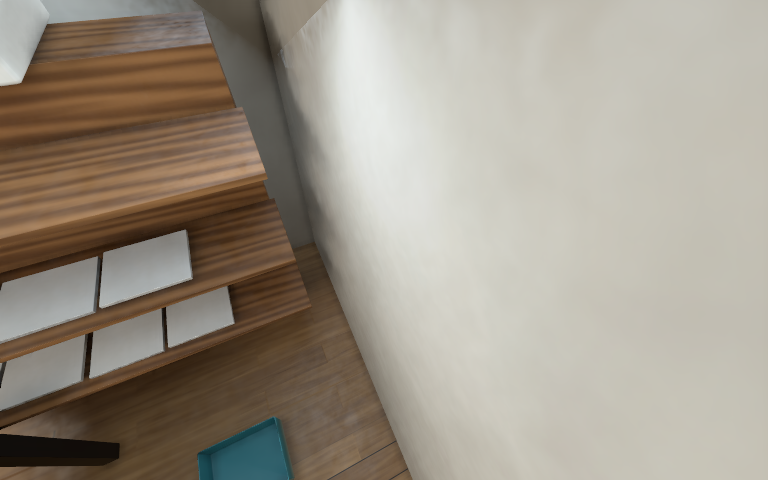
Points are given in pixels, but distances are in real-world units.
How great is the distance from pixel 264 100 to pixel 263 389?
152.2 centimetres

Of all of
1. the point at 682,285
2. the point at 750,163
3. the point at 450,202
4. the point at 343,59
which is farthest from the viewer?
the point at 343,59

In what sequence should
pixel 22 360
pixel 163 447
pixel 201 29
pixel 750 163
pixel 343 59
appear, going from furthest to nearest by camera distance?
pixel 163 447
pixel 22 360
pixel 201 29
pixel 343 59
pixel 750 163

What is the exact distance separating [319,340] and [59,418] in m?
1.36

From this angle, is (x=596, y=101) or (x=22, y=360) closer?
(x=596, y=101)

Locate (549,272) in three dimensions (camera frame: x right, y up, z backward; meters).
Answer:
(0.134, -0.026, -0.244)

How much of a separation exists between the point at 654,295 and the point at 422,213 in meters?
0.28

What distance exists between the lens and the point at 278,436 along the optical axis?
1564 millimetres

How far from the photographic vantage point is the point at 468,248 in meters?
0.34

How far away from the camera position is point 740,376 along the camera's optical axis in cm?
15.1

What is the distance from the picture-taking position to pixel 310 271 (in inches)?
85.06

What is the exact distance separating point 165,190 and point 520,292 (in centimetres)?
78.6

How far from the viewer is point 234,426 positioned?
1584 mm

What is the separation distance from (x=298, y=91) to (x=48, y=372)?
1.44 meters

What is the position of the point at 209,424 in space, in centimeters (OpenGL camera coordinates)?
(-92.0, -97.2, -158.4)

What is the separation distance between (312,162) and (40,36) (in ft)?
2.44

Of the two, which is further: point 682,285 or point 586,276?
point 586,276

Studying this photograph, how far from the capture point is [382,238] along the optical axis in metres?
0.64

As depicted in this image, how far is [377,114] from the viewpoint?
1.501 ft

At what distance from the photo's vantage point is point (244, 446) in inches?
60.30

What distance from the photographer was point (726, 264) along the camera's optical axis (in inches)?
5.59

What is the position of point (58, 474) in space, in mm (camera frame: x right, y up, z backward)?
(-1555, -1120, -1436)

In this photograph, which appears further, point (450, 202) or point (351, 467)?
point (351, 467)
